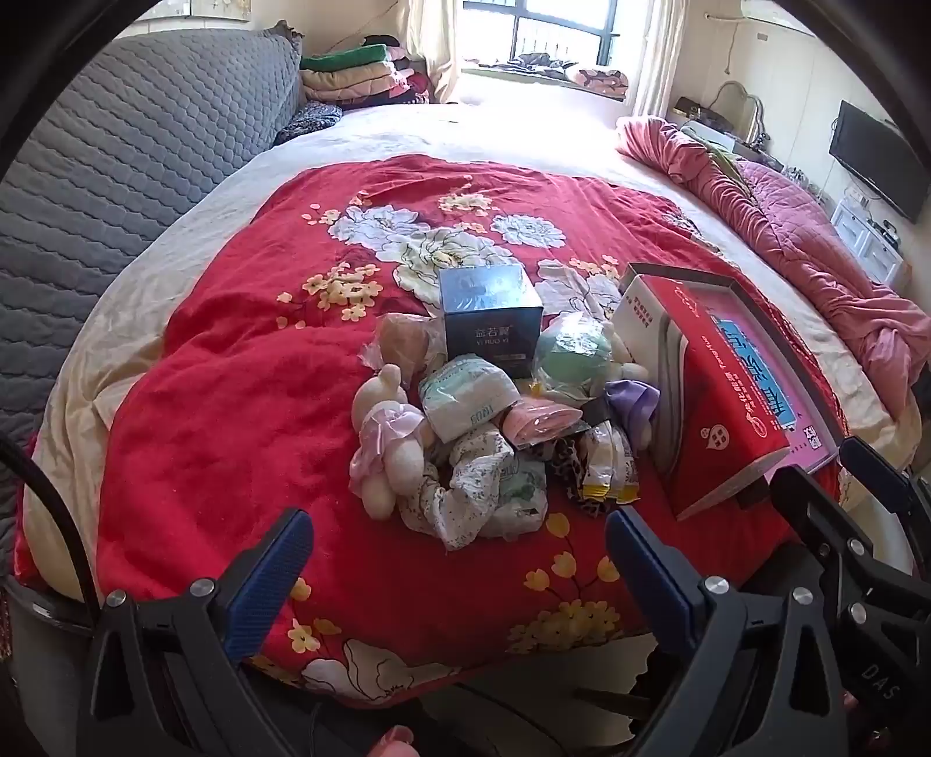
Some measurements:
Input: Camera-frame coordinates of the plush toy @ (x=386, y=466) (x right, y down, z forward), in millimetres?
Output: (-41, 32, 190)
